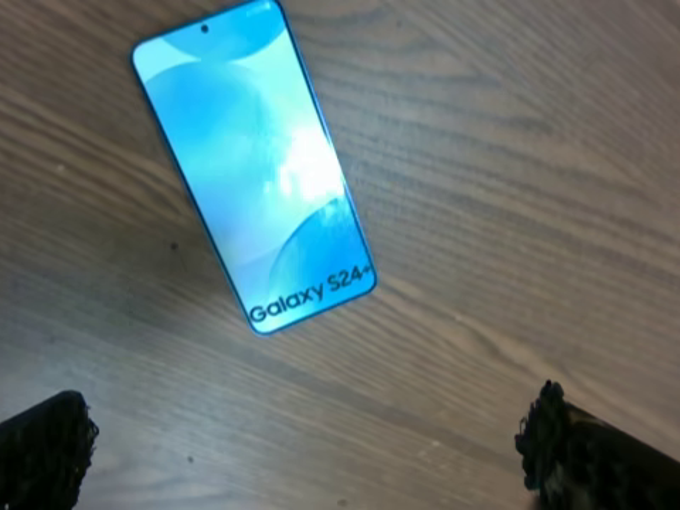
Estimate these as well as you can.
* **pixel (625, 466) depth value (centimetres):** 7.1
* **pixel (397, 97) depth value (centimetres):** 24.2
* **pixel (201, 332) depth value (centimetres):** 24.8
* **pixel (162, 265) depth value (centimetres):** 23.5
